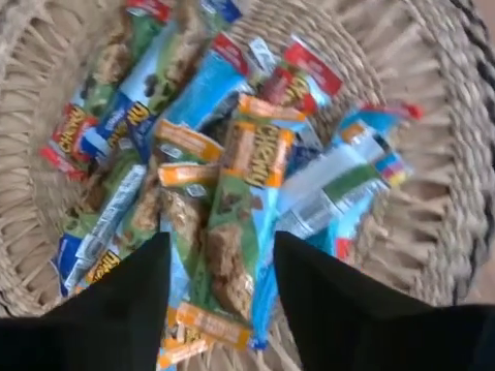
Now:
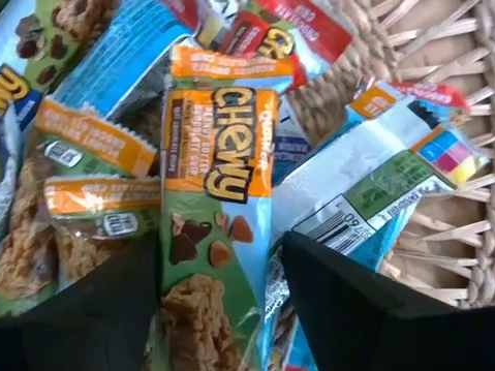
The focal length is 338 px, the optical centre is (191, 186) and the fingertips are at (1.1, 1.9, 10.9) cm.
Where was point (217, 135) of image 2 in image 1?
[254, 150]
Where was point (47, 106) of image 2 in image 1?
[162, 124]
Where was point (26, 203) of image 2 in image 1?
[152, 177]
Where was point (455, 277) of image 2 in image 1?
[428, 237]
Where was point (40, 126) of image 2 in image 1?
[157, 135]
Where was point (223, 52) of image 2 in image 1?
[266, 95]
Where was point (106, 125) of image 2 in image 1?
[195, 134]
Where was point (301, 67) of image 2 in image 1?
[313, 101]
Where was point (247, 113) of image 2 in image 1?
[273, 140]
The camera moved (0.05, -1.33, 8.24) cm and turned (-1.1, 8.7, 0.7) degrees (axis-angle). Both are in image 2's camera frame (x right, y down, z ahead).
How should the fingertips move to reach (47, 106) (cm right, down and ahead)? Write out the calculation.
Same point in image 1: (162, 124)
Lens distortion: small
Without the rotation = (162, 124) rotated by (1.1, -8.7, -0.7) degrees = (108, 116)
Disparity in x = 108 - 47 = 61 px
Pixels from centre = 108 - 191 = -83 px
Depth = (focal length * move right - pixels from centre * move ahead) / disparity = (338 * 0.05 - (-83) * 8.24) / 61 = (16.9 - (-683.92)) / 61 = 700.82 / 61 = 11.5 cm
Right of the camera = (x - centre x) * depth / focal length = (47 - 191) * 11.5 / 338 = -4.9 cm
Down from the camera = (y - centre y) * depth / focal length = (106 - 186) * 11.5 / 338 = -2.7 cm
From the fingertips = (right, down, depth) - fingertips = (-4.9, -2.7, 11.5) - (1.1, 1.9, 10.9) = (-6.0, -4.6, 0.6) cm
Between the fingers? no
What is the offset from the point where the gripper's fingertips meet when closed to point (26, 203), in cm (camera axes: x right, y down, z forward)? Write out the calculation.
Same point in image 1: (152, 177)
Lens distortion: small
Without the rotation = (152, 177) rotated by (1.1, -8.7, -0.7) degrees = (98, 171)
Disparity in x = 98 - 26 = 72 px
Pixels from centre = 98 - 191 = -93 px
Depth = (focal length * move right - pixels from centre * move ahead) / disparity = (338 * 0.05 - (-93) * 8.24) / 72 = (16.9 - (-766.32)) / 72 = 783.22 / 72 = 10.9 cm
Right of the camera = (x - centre x) * depth / focal length = (26 - 191) * 10.9 / 338 = -5.3 cm
Down from the camera = (y - centre y) * depth / focal length = (203 - 186) * 10.9 / 338 = 0.5 cm
From the fingertips = (right, down, depth) - fingertips = (-5.3, 0.5, 10.9) - (1.1, 1.9, 10.9) = (-6.4, -1.4, 0.0) cm
Between the fingers? no
